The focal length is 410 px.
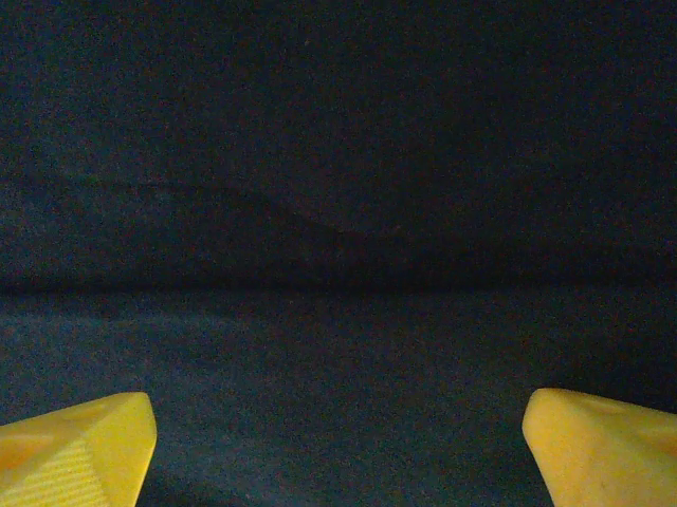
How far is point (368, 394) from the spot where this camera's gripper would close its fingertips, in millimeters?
11

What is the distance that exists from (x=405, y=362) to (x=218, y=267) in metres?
0.050

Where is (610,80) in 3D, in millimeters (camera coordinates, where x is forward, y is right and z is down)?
(68, 45, -29)

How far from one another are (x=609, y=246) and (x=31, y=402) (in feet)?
0.545

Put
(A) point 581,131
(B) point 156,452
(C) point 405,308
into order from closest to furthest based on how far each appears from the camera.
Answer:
(A) point 581,131, (C) point 405,308, (B) point 156,452

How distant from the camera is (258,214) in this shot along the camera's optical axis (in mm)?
92

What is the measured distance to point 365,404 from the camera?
0.341ft

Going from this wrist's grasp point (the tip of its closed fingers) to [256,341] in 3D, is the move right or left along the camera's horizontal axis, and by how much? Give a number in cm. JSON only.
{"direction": "left", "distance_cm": 2.2}

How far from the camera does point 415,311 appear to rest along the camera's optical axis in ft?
0.303

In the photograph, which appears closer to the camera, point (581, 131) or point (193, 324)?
point (581, 131)

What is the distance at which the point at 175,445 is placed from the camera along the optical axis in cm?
12.4

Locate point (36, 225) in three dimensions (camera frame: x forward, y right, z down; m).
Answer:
(0.105, -0.078, -0.007)

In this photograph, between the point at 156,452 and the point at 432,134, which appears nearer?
the point at 432,134

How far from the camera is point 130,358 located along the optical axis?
0.114m

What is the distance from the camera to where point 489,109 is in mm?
74

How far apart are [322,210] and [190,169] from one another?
0.030 meters

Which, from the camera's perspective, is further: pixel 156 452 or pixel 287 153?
pixel 156 452

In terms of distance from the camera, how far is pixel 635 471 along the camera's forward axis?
0.064 metres

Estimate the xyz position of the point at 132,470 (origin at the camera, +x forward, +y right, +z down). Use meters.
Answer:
(0.086, -0.043, 0.046)

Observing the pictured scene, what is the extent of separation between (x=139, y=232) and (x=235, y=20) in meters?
0.054

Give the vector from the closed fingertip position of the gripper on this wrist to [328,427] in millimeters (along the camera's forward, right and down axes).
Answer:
(16, -4, 11)

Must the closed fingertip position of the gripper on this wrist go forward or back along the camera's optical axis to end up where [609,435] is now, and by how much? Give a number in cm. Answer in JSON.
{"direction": "back", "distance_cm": 2.4}

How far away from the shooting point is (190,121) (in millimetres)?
85

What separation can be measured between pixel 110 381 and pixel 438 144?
0.112 meters

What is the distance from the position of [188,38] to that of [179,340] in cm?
7.2

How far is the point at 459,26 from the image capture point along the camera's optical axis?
69 mm

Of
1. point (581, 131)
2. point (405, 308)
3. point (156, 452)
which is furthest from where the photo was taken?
point (156, 452)
